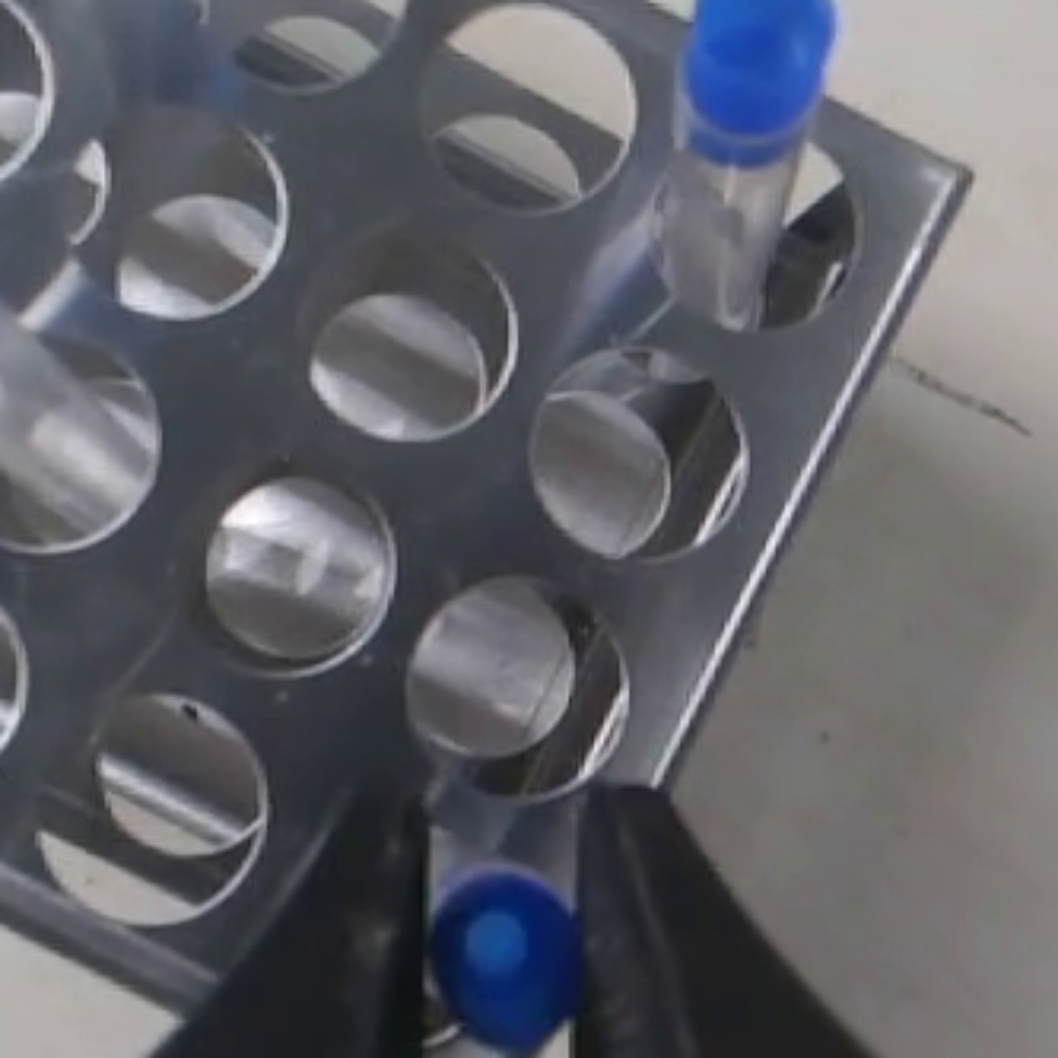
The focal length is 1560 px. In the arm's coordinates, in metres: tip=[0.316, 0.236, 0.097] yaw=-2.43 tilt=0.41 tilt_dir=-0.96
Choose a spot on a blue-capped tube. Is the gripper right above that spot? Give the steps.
Blue-capped tube: pixel (506, 957)
Spot straight below the gripper: (507, 899)
Offset right in the image: about -0.001 m
Offset up in the image: about -0.002 m
Image right, in the arm's axes = (cos(yaw), sin(yaw)) = (cos(-2.43), sin(-2.43)) = (-0.757, -0.653)
Image up, in the arm's axes = (-sin(yaw), cos(yaw)) = (0.653, -0.757)
Move = offset right * image right + offset up * image up = -0.001 * (-0.757, -0.653) + (-0.002) * (0.653, -0.757) = (-0.001, 0.002) m
New position = tip + move = (0.316, 0.236) + (-0.001, 0.002) = (0.315, 0.238) m
Distance to move = sqrt((-0.001)^2 + 0.002^2) = 0.002 m
Lined up (within 0.02 m)? 0.002 < 0.02, so yes
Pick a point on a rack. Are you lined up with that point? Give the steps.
Rack: pixel (300, 58)
Spot straight below the gripper: (507, 899)
Offset right in the image: about -0.021 m
Offset up in the image: about 0.077 m
Image right, in the arm's axes = (cos(yaw), sin(yaw)) = (cos(-2.43), sin(-2.43)) = (-0.757, -0.653)
Image up, in the arm's axes = (-sin(yaw), cos(yaw)) = (0.653, -0.757)
Move = offset right * image right + offset up * image up = -0.021 * (-0.757, -0.653) + 0.077 * (0.653, -0.757) = (0.066, -0.045) m
New position = tip + move = (0.316, 0.236) + (0.066, -0.045) = (0.382, 0.191) m
Distance to move = sqrt(0.066^2 + (-0.045)^2) = 0.080 m
Lined up (within 0.02 m)? 0.080 >= 0.02, so no
